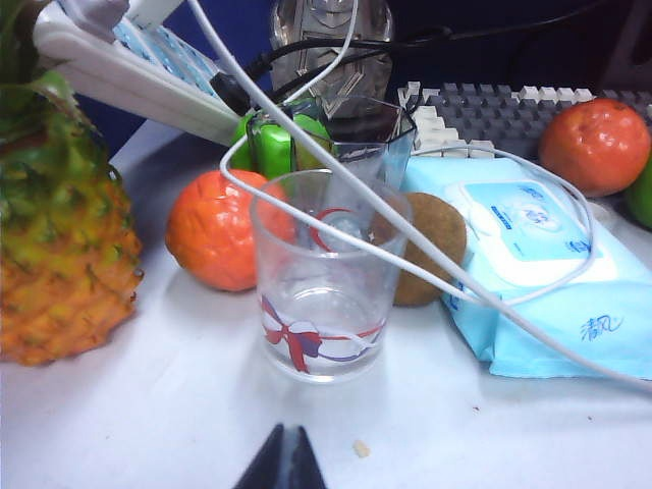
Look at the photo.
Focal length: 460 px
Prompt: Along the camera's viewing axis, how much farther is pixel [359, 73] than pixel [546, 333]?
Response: around 0.196 m

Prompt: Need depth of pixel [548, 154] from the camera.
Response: around 0.385 m

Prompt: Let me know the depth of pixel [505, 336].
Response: around 0.243 m

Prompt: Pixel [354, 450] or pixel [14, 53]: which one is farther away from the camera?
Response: pixel [354, 450]

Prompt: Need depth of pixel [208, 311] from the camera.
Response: around 0.289 m

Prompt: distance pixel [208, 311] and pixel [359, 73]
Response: around 0.274 m

